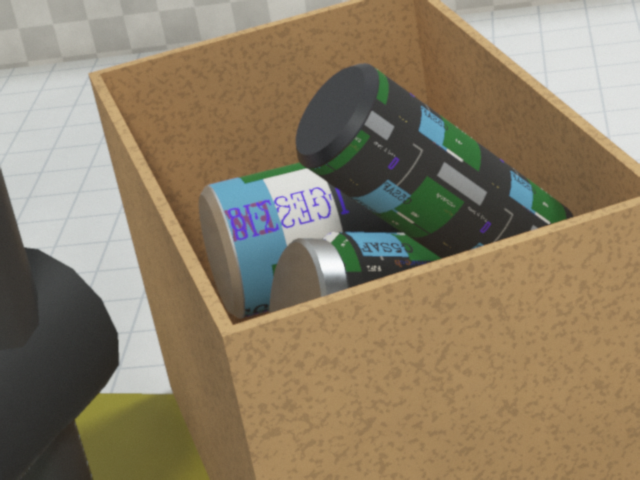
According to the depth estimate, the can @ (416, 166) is 64.9 cm from the camera.
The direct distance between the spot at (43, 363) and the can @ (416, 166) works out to 17.8 cm.
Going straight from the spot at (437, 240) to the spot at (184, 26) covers 80.4 cm.
